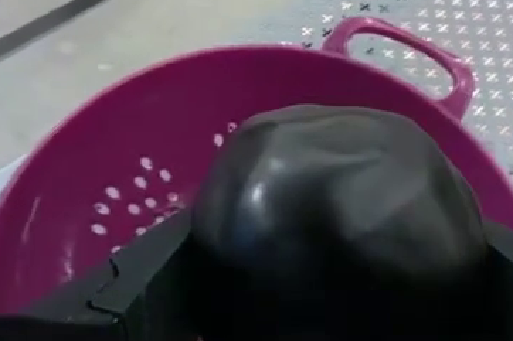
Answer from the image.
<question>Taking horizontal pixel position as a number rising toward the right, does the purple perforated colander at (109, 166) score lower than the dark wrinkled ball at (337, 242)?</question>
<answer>yes</answer>
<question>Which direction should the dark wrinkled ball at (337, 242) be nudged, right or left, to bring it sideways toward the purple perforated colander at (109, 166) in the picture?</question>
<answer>left</answer>
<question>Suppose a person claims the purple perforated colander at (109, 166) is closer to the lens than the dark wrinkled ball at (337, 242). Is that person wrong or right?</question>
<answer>wrong</answer>
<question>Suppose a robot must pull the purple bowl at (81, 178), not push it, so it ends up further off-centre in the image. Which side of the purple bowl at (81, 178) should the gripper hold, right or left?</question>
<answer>left</answer>
